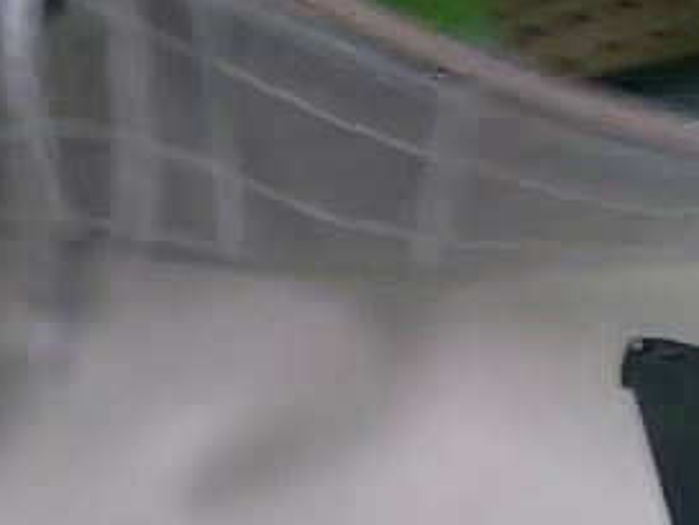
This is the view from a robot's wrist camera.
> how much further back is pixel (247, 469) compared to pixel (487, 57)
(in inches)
2.1 inches
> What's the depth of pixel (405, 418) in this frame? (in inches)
8.1 inches
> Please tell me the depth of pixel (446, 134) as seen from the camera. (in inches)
6.0 inches
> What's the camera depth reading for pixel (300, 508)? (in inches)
7.5 inches
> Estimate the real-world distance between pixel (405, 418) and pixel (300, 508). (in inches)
1.2 inches
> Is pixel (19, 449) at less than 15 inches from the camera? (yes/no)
yes
